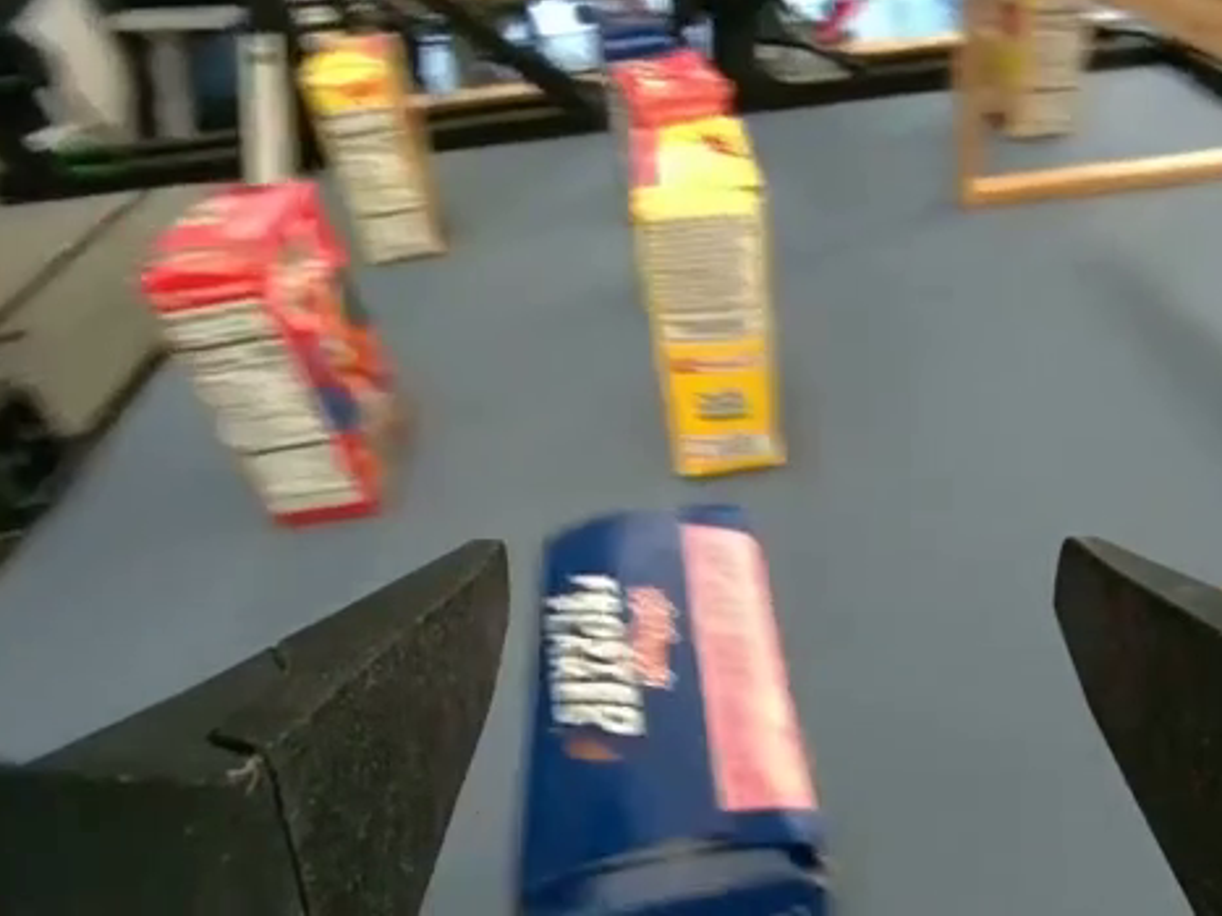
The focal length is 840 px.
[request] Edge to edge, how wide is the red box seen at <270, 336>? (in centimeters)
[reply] Probably around 7.5 centimeters.
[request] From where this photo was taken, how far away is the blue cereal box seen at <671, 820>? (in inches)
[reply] About 4.2 inches.
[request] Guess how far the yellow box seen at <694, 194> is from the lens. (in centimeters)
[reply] The depth is 28.4 centimeters.
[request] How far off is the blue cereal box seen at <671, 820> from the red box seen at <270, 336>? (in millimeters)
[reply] Somewhere around 270 millimeters.
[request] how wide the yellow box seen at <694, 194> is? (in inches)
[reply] I'd put it at 1.7 inches.
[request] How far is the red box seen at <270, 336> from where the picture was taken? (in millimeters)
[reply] Roughly 308 millimeters from the viewpoint.
